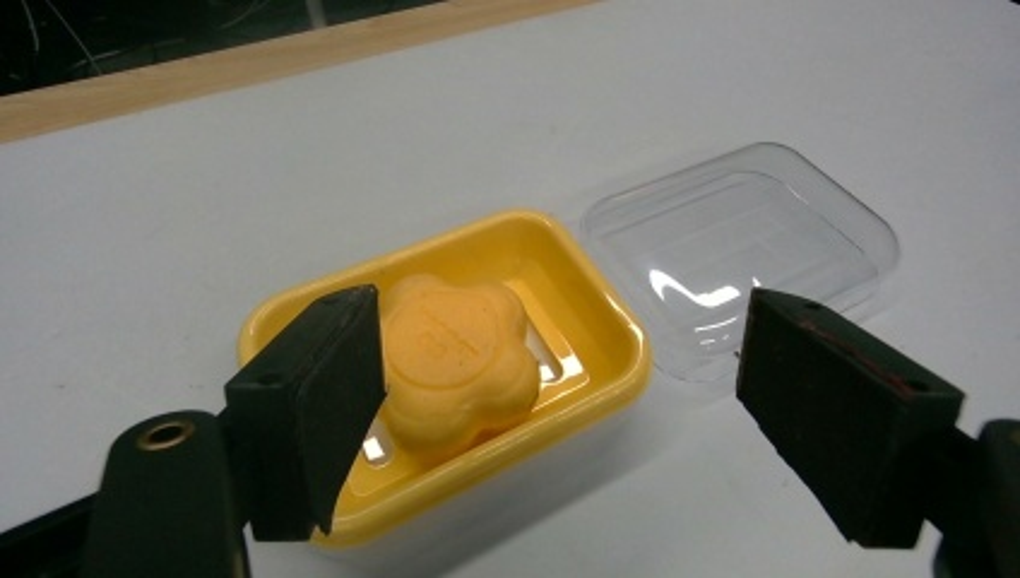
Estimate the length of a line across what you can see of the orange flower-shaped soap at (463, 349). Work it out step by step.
Real size ~ 5.4 cm
Edge pixels: (463, 285), (463, 451)
Apparent size = 451 - 285 = 166 px
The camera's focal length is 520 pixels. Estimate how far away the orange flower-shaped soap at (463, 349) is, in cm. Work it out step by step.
Distance = focal length * real size / apparent size = 520 * 5.4 / 166 = 16.9 cm
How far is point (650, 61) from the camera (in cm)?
35.2
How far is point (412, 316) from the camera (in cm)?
17.2
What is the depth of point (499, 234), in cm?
21.6
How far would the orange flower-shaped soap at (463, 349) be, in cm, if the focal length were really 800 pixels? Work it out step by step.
Distance = focal length * real size / apparent size = 800 * 5.4 / 166 = 26.0 cm
